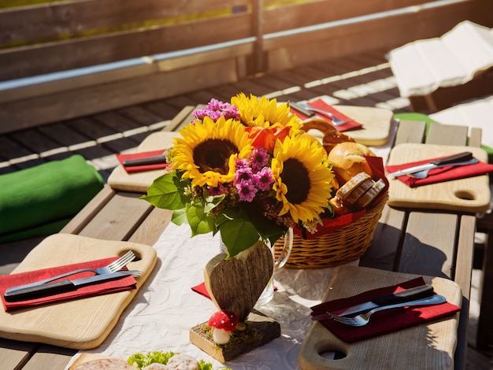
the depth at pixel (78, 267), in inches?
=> roughly 62.5 inches
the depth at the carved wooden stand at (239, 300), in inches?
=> roughly 56.2 inches
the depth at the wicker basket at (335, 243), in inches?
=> roughly 62.1 inches
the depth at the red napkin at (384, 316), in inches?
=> roughly 57.0 inches
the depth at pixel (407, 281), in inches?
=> roughly 60.4 inches
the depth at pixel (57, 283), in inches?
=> roughly 59.9 inches
